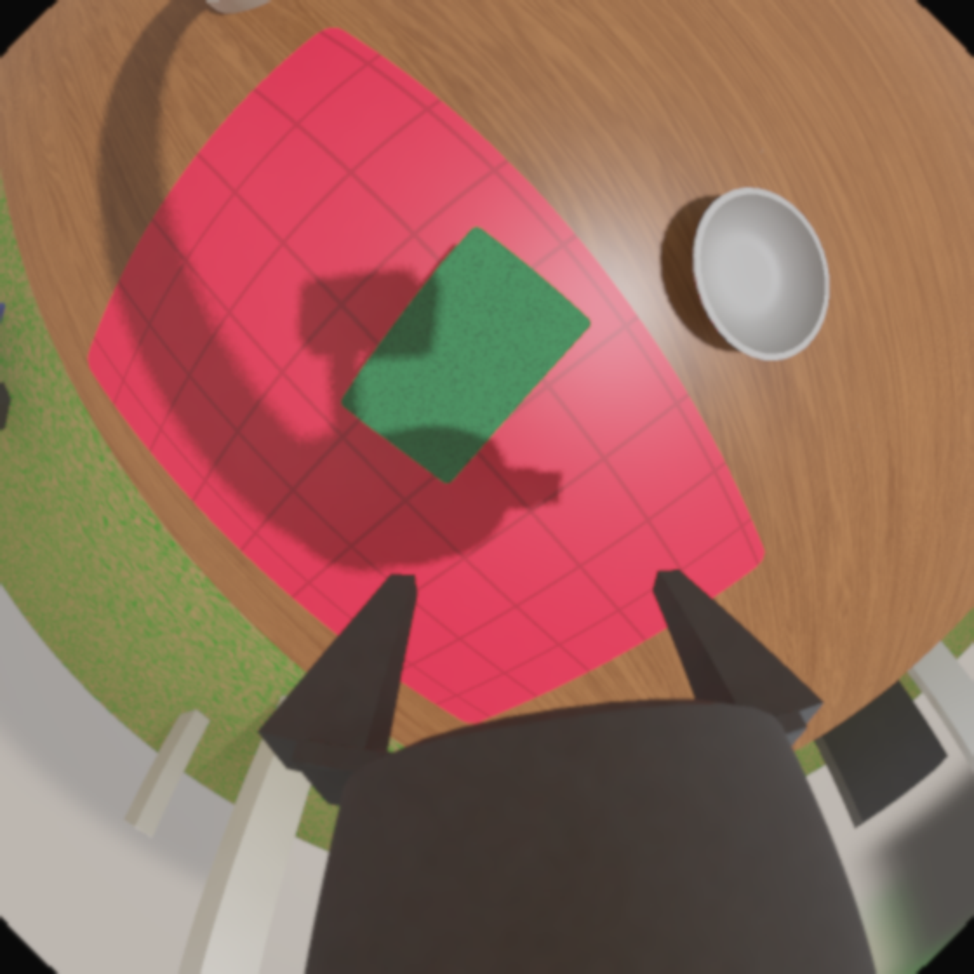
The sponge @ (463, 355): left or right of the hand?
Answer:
left
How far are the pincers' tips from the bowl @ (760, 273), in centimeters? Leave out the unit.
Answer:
19.1
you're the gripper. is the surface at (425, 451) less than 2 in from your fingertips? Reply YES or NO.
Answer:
NO
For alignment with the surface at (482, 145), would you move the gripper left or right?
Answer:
left
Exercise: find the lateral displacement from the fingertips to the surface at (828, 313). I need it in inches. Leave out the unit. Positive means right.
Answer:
+7.2
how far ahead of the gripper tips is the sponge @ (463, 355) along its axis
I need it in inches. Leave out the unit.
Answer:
2.2
